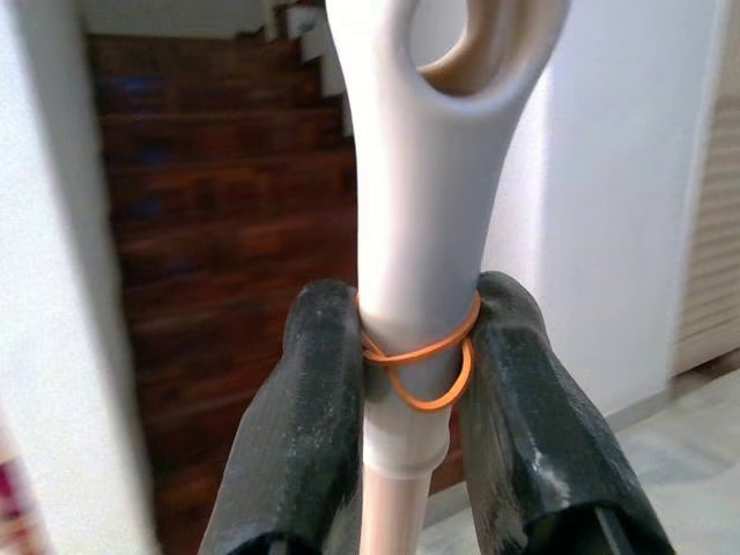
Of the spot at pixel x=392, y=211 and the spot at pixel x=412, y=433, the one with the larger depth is the spot at pixel x=412, y=433.
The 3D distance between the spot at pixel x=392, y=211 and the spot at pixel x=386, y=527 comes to 3.3 inches.
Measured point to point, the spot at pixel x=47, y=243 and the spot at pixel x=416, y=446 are 28.0 inches apart.
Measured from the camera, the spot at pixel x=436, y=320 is 3.1 inches away.
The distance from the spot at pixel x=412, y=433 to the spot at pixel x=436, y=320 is 1.2 inches.
